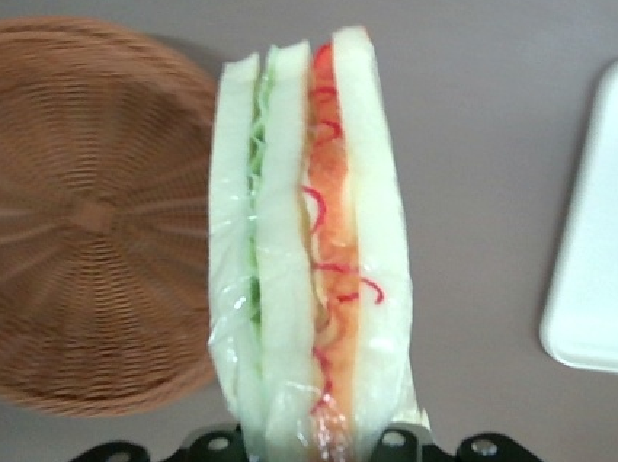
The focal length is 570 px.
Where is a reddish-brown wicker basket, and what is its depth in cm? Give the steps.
Pixel: (67, 125)
Opposite edges: (69, 18), (69, 413)
Size in the image = 413 - 18 = 395 px
Real size ≈ 29.0 cm
Distance = focal length · real size / size in the image = 570 · 29.0 / 395 = 41.8 cm
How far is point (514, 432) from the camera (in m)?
0.50
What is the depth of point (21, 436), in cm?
48.1
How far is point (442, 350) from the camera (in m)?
0.48
